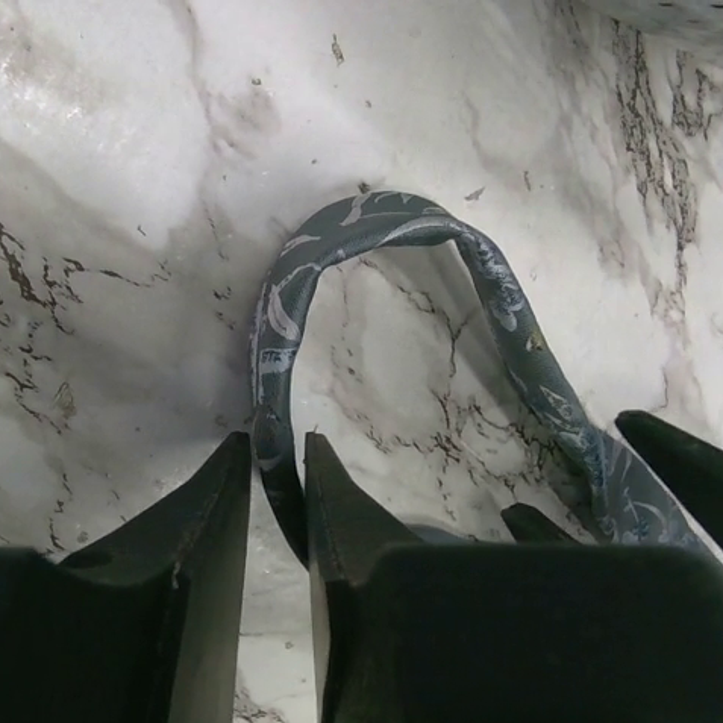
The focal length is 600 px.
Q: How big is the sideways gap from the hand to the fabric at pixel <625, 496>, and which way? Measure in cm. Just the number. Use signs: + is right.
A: 12.6
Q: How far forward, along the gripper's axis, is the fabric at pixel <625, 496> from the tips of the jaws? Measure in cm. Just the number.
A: 2.4
